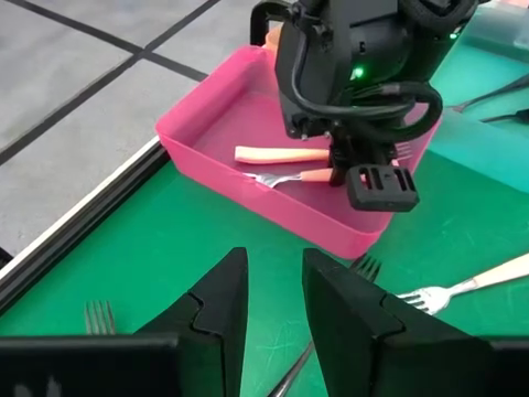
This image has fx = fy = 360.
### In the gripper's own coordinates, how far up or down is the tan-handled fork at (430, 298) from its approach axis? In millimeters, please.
Down by 138 mm.

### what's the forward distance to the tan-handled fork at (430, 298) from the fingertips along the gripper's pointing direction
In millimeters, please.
179 mm.

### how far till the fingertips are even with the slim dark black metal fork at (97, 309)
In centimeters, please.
18.1 cm.

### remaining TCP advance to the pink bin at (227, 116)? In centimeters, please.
38.6 cm.

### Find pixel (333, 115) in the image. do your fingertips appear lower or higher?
Lower.

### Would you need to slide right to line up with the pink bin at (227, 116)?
No.

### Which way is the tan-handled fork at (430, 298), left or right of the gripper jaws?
Right.

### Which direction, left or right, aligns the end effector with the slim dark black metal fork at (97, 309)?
Left.

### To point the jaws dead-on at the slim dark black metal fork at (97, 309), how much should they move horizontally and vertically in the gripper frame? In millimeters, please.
Left by 146 mm, down by 152 mm.

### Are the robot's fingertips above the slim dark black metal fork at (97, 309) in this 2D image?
Yes.

